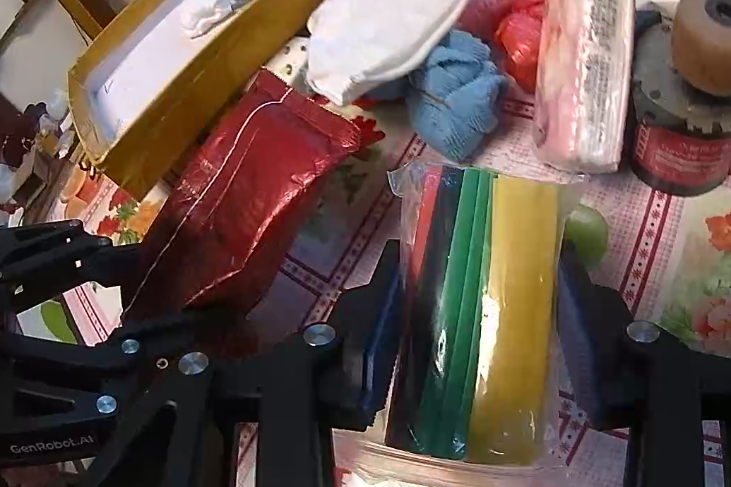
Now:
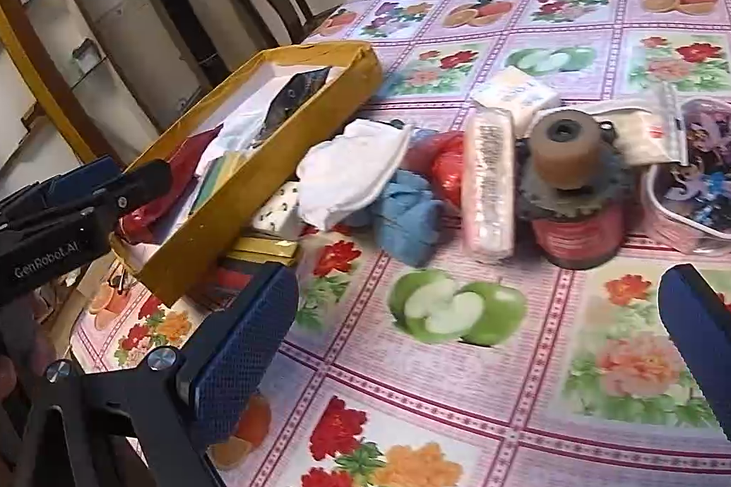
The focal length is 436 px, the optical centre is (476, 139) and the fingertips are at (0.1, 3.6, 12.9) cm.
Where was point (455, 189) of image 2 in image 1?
[527, 64]
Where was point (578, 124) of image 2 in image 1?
out of view
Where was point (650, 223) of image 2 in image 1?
out of view
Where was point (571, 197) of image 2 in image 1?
[705, 104]
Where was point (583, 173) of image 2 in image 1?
out of view
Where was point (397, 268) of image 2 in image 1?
[433, 161]
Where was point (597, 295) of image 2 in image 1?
[697, 233]
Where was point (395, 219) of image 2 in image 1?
[442, 97]
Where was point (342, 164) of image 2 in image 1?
[367, 15]
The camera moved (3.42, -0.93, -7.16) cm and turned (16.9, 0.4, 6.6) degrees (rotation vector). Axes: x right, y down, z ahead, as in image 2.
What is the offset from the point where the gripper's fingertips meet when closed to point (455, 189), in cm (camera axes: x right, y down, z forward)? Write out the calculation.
Same point in image 1: (527, 64)
Lens distortion: small
Without the rotation = (527, 64) rotated by (-16.9, -0.4, -6.6) degrees = (522, 188)
Disparity in x = 522 - 455 = 67 px
Pixels from centre = 522 - 476 = 46 px
Depth = (focal length * move right - pixels from centre * move ahead) / disparity = (436 * 3.42 - 46 * (-7.16)) / 67 = (1491.12 - (-329.36)) / 67 = 1820.48 / 67 = 27.2 cm
Right of the camera = (x - centre x) * depth / focal length = (455 - 476) * 27.2 / 436 = -1.3 cm
Down from the camera = (y - centre y) * depth / focal length = (189 - 139) * 27.2 / 436 = 3.1 cm
From the fingertips = (right, down, depth) - fingertips = (-1.3, 3.1, 27.2) - (0.1, 3.6, 12.9) = (-1.4, -0.5, 14.3) cm
If I closed now, would that point be between the fingertips? no
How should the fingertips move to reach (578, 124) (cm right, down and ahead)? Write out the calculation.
Same point in image 1: out of view, so can't triangulate
Depth by eye ~ 19.4 cm
Right of the camera = (x - centre x) * depth / focal length = (578 - 476) * 19.4 / 436 = 4.5 cm
Down from the camera = (y - centre y) * depth / focal length = (124 - 139) * 19.4 / 436 = -0.7 cm
From the fingertips = (right, down, depth) - fingertips = (4.5, -0.7, 19.4) - (0.1, 3.6, 12.9) = (4.4, -4.3, 6.5) cm
If I closed now, would that point be between the fingertips? no
